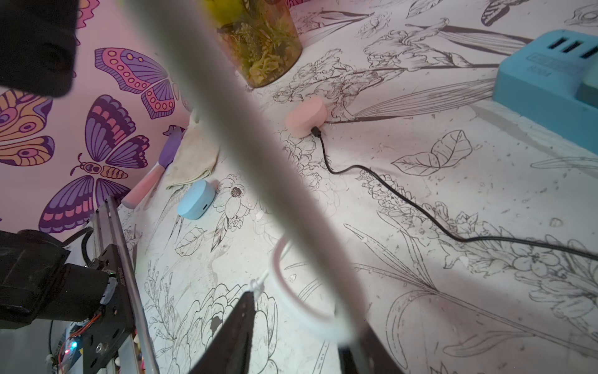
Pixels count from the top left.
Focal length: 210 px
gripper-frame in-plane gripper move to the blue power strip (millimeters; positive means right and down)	[183, -86]
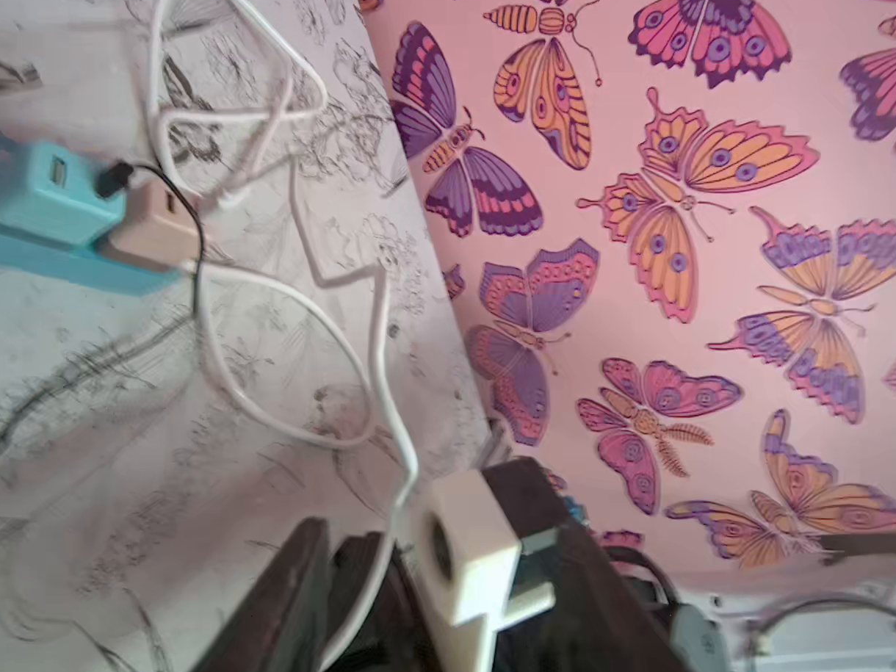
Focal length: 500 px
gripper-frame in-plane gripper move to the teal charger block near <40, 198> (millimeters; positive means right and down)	[-168, -19]
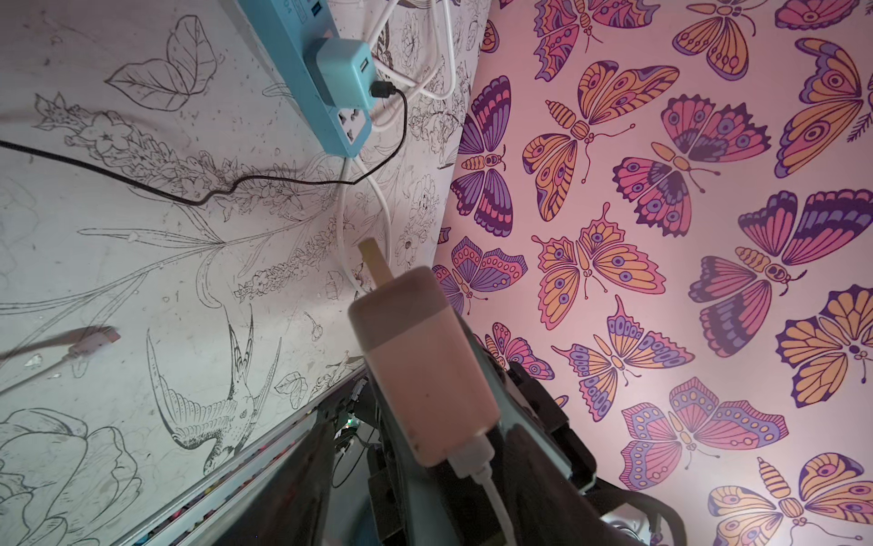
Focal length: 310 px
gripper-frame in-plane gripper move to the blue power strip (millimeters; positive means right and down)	[-92, -133]
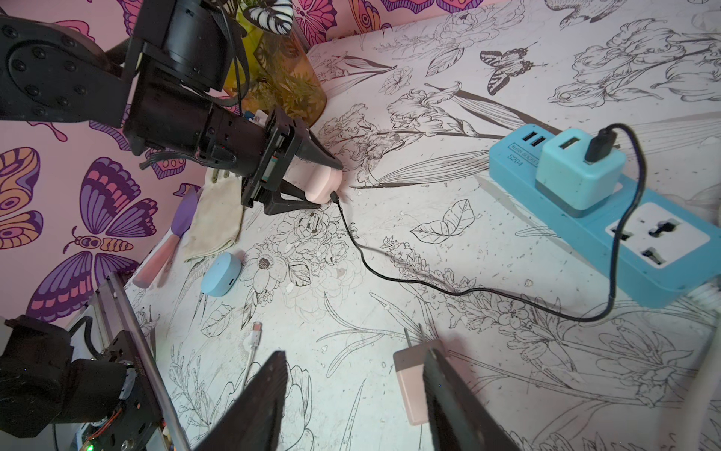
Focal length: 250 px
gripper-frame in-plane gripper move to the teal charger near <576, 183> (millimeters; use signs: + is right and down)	[143, -35]
